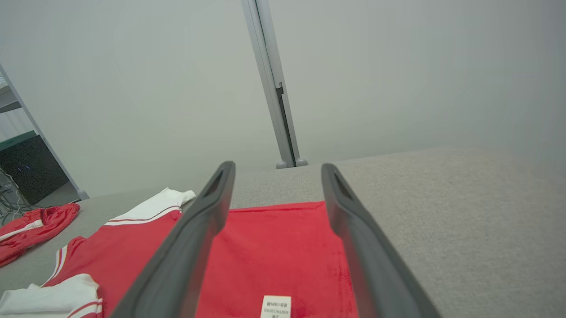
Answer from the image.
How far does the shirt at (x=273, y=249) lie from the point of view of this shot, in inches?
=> 10.3 inches
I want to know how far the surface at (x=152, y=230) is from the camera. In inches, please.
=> 13.5 inches
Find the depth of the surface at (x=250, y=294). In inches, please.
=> 8.6 inches
